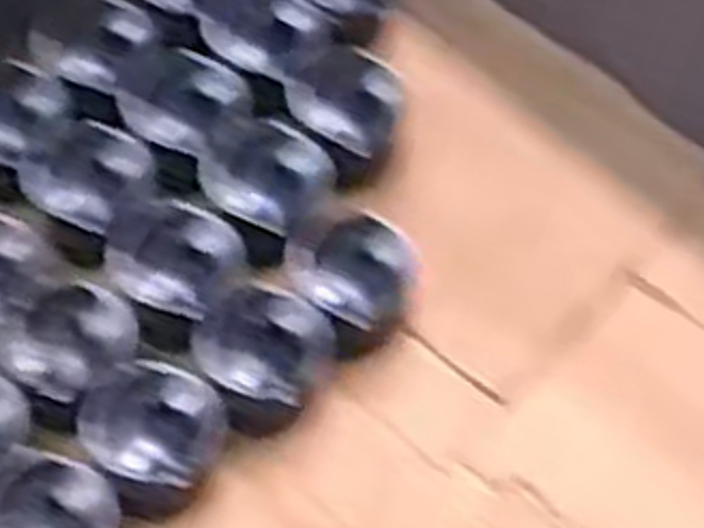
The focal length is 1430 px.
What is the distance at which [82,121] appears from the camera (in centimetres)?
113.1

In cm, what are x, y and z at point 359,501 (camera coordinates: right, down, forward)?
(0.5, 16.9, 101.8)

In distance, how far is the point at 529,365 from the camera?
1.12 meters

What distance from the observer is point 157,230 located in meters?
1.08

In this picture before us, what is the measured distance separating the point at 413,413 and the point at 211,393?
152mm

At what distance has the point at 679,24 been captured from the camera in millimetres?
1540

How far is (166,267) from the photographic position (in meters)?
1.07

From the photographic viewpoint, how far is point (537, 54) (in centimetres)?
118.2

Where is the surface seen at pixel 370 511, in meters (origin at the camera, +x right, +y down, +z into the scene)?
(0.013, 0.176, 1.014)

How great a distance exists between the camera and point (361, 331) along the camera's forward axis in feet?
3.48

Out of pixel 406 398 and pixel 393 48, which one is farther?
pixel 393 48

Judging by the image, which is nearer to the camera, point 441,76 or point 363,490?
point 363,490

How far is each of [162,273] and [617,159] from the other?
38.1 centimetres

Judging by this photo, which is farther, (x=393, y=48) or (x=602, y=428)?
(x=393, y=48)

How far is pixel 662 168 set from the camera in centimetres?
114.8

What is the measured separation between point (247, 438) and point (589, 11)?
0.74m

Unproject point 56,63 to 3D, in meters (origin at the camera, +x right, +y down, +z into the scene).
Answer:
(-0.241, -0.164, 1.163)

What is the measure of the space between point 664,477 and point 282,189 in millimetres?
356

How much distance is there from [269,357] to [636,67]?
2.315 feet

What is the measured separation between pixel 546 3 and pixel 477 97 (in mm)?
416

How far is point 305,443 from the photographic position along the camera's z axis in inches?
40.86
